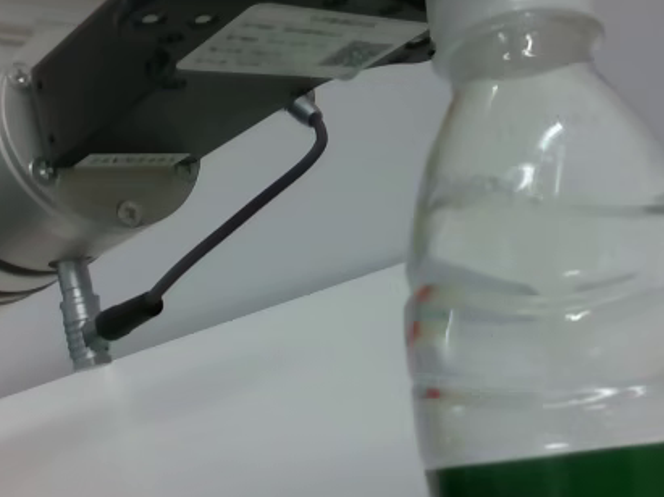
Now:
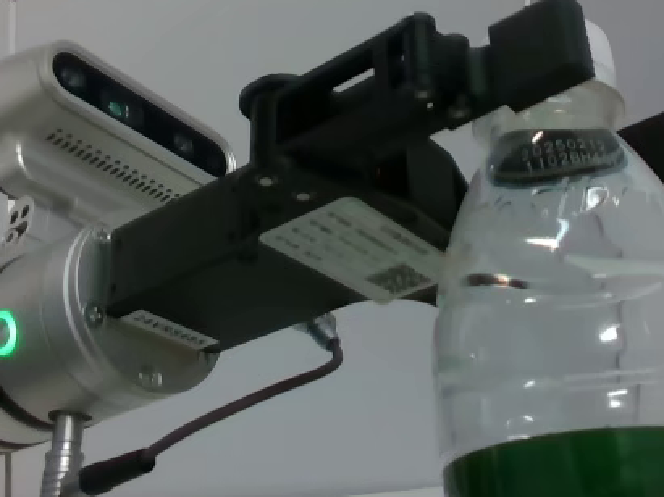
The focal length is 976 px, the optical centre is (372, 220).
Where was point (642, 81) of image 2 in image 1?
out of view
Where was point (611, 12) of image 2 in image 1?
out of view
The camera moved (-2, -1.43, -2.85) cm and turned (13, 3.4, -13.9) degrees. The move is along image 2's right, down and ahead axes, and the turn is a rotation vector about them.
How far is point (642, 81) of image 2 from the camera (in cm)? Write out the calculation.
Match in image 1: out of view, so can't triangulate
Depth ≈ 69.9 cm
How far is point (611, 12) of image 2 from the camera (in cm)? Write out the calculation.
Match in image 1: out of view, so can't triangulate
Depth ≈ 72.9 cm
